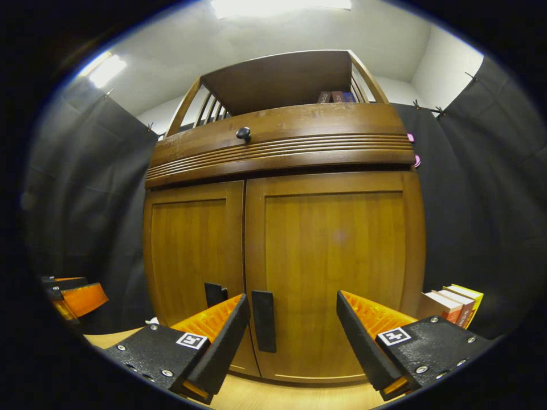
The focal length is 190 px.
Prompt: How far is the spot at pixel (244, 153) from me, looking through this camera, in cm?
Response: 33.2 cm

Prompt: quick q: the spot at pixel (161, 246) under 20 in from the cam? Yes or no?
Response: yes

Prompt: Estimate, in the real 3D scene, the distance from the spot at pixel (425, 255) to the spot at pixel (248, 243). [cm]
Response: 29.2 cm

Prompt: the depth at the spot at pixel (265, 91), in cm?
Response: 67.5 cm

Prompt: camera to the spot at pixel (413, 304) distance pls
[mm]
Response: 184 mm

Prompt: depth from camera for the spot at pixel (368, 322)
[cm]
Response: 8.0 cm

